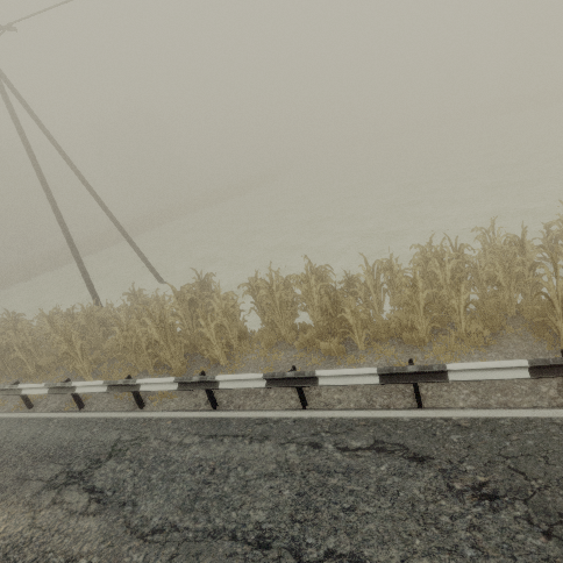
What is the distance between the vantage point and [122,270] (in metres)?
28.9

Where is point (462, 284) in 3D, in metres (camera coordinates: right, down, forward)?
(3.49, 0.04, 7.33)

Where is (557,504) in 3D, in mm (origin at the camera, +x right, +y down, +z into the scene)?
(2973, 2391, 4226)

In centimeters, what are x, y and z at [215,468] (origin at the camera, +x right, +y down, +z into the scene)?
(-106, 297, 605)

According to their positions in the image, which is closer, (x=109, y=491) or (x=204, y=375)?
(x=109, y=491)

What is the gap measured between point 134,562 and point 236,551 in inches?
55.6

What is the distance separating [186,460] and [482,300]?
7.07 m

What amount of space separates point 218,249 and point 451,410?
69.2ft

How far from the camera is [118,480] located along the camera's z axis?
20.9 ft

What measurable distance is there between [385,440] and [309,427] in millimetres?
1274

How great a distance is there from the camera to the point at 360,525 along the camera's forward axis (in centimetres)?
457

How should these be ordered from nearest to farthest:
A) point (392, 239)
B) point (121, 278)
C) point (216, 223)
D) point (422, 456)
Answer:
point (422, 456) < point (392, 239) < point (121, 278) < point (216, 223)

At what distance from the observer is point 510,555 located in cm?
390

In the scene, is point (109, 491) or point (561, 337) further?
point (561, 337)

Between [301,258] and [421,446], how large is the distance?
13.1 meters

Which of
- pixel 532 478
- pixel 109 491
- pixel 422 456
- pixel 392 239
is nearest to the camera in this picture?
pixel 532 478

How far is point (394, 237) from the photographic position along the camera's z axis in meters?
16.9

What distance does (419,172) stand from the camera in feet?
101

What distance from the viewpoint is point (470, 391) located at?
6.36m
